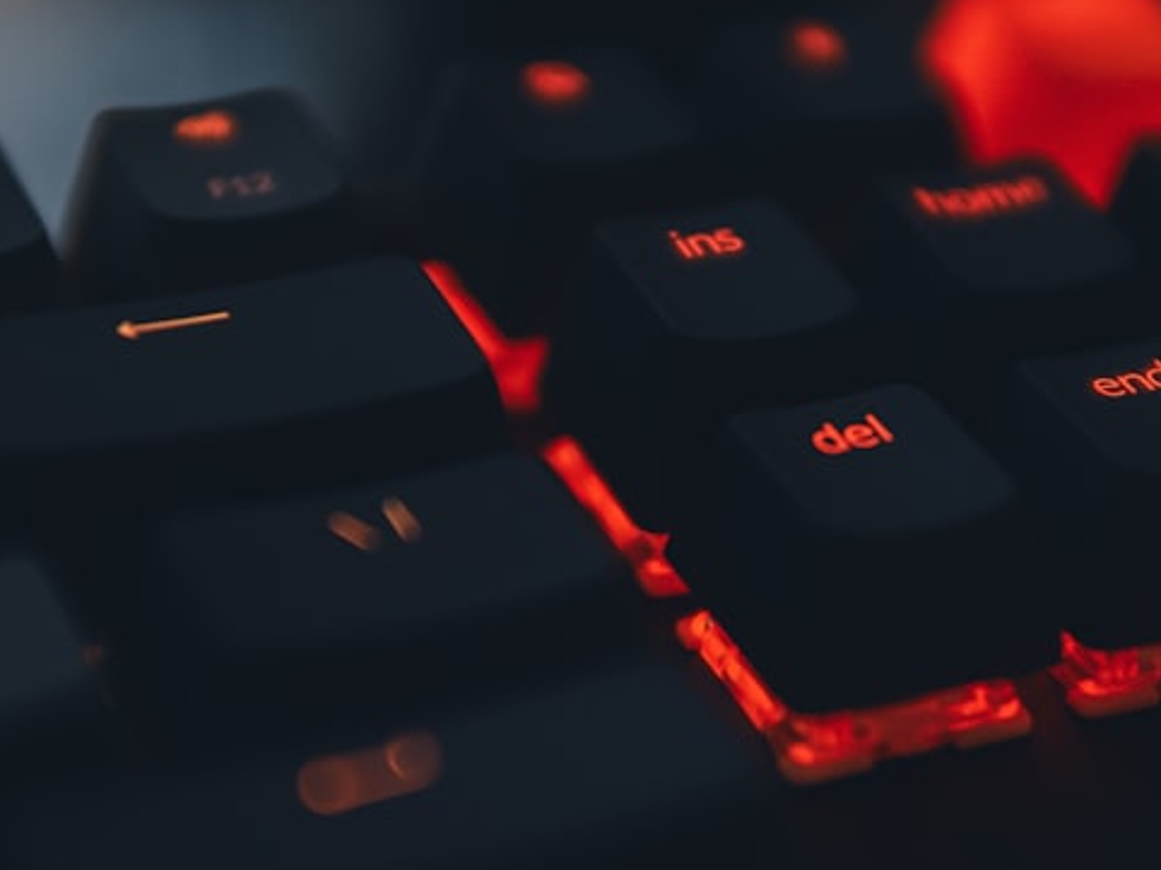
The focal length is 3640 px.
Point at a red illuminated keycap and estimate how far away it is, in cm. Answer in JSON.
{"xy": [863, 550], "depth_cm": 18.8}
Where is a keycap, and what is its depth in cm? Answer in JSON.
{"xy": [369, 835], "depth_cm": 17.3}
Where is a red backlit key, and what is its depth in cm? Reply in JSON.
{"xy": [169, 408], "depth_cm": 19.4}
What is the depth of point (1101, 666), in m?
0.20
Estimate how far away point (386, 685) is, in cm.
18.1
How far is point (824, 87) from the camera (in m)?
0.23
